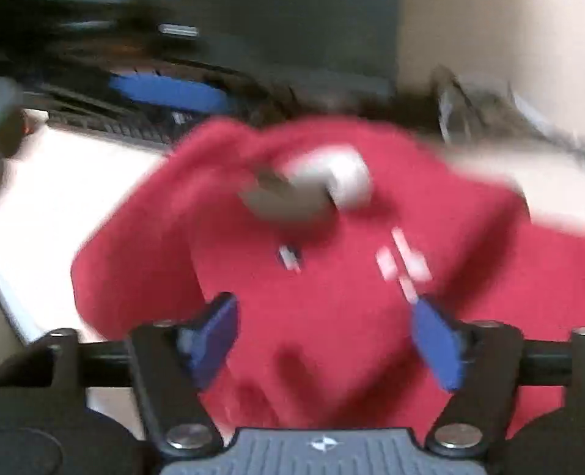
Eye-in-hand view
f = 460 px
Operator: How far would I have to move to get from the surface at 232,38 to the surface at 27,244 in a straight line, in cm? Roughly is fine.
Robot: About 35 centimeters apart.
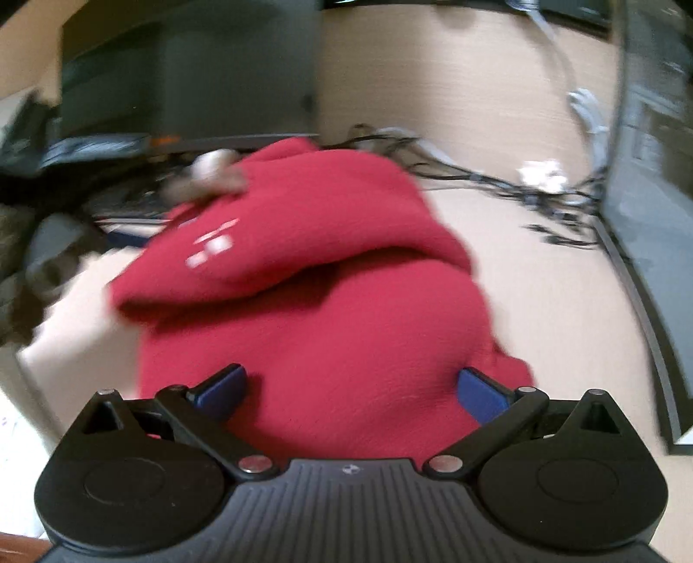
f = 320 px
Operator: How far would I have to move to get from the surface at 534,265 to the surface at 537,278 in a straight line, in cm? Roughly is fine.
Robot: About 2 centimeters apart.
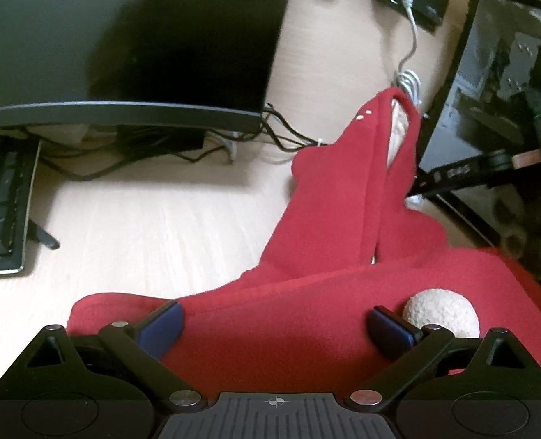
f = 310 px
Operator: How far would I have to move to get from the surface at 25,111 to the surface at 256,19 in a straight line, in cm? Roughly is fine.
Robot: About 18 centimeters apart.
